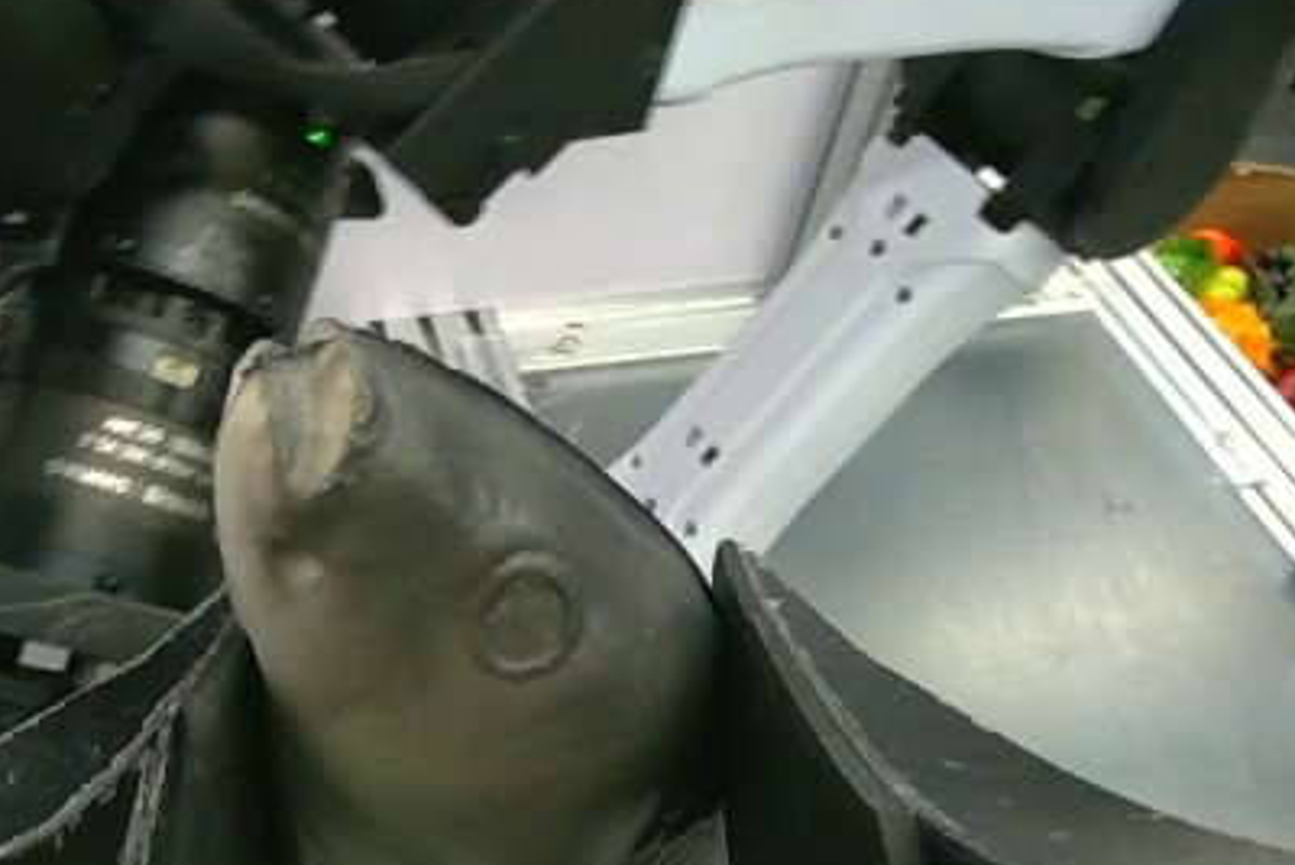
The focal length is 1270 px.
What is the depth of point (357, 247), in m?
0.743
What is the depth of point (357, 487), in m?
0.097
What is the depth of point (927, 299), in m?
0.403
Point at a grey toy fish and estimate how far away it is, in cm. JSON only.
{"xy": [480, 633], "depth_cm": 10.6}
